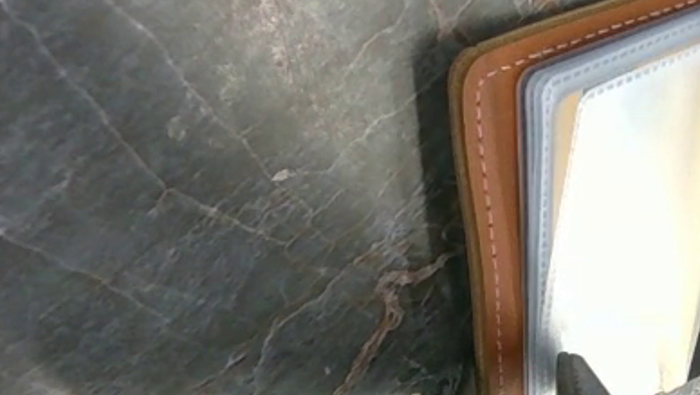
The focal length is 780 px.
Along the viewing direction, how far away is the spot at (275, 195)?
11.3 centimetres
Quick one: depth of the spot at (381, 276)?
12.8 centimetres
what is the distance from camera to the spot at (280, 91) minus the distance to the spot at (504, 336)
-3.1 centimetres
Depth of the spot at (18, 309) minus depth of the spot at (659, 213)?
-3.8 centimetres
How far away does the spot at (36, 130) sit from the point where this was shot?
9.6 centimetres
